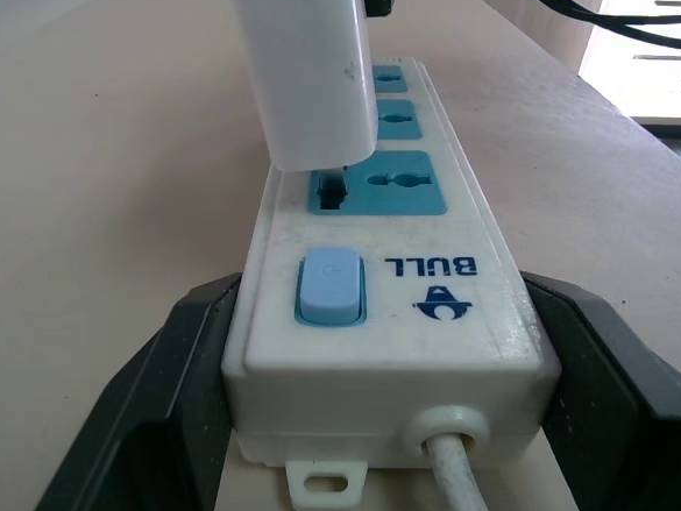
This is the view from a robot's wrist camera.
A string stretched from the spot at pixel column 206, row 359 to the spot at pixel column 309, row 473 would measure 3.5 centimeters.
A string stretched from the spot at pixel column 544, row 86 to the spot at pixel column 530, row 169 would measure 11.4 centimeters.
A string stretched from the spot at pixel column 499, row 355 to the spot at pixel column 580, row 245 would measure 10.7 centimeters.
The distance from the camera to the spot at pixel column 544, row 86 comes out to 28.6 centimeters.
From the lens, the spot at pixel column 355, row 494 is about 8.8 centimeters away.
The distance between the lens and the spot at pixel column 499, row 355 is 7.5 centimeters.
